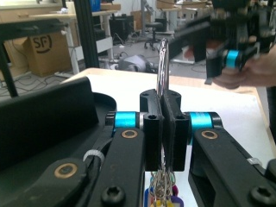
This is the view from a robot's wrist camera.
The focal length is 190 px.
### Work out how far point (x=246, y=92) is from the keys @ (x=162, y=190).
Roughly 0.49 m in a straight line.

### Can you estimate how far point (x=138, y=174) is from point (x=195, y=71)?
Close to 2.43 m.

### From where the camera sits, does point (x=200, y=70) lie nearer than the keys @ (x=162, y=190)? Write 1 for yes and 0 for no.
0

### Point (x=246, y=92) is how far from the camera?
I'd estimate 0.50 m.

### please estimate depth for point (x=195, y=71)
That's 2.33 m.

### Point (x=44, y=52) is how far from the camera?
Roughly 2.31 m from the viewpoint.

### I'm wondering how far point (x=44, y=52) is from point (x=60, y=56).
About 0.21 m, straight-line.

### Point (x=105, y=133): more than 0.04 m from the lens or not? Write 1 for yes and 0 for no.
1

